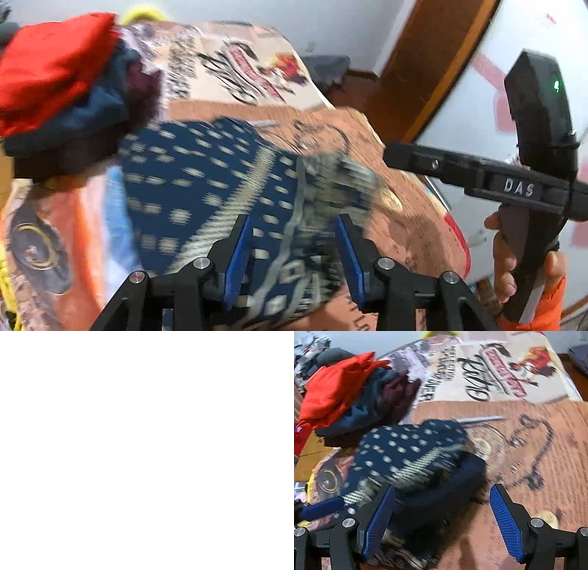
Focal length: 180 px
the bedspread at pixel (x=562, y=454) distance from lens (meters) = 0.22
point (x=306, y=455) distance from lens (meters) = 0.76
the garment at pixel (x=411, y=451) distance from lens (meters) = 0.26
point (x=455, y=526) distance from lens (meters) = 0.21
point (x=534, y=538) distance from lens (meters) = 0.07
point (x=380, y=367) distance from lens (meters) = 0.43
lens-to-point (x=492, y=366) distance (meters) = 0.52
